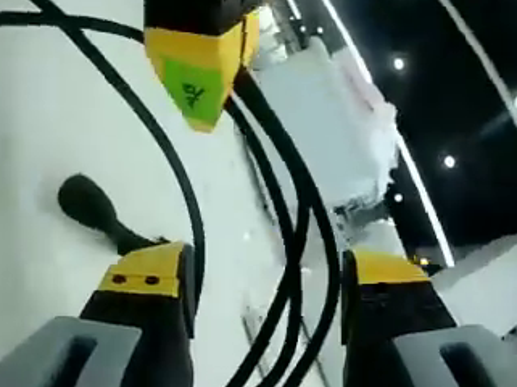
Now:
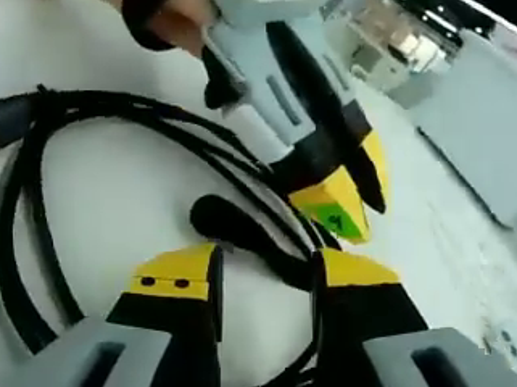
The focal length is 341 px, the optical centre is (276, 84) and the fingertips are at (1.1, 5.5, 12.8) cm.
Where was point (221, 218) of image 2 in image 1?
[88, 200]
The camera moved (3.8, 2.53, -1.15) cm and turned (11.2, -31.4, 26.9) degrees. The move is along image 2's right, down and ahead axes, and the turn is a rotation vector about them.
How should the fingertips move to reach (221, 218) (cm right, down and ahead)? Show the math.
In image 1: (88, 200)
Lens distortion: too large to triangulate
Estimated depth: about 14.0 cm
Right of the camera: about -2.4 cm
Down from the camera: about 5.9 cm
From the fingertips = (right, down, depth) - fingertips = (-2.4, 5.9, 14.0) - (1.1, 5.5, 12.8) = (-3.5, 0.4, 1.2) cm
Would the fingertips close on that exact spot? maybe
